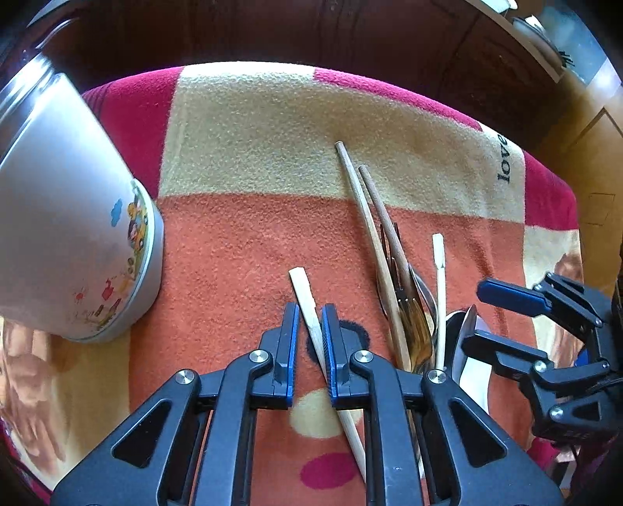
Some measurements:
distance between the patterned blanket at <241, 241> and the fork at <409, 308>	10.0 cm.
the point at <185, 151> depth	13.0 cm.
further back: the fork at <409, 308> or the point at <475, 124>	The point at <475, 124>.
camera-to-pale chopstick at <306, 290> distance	13.0 cm.
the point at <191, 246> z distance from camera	12.9 cm.
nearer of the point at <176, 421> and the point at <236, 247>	The point at <176, 421>.
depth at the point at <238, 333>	11.8 cm.
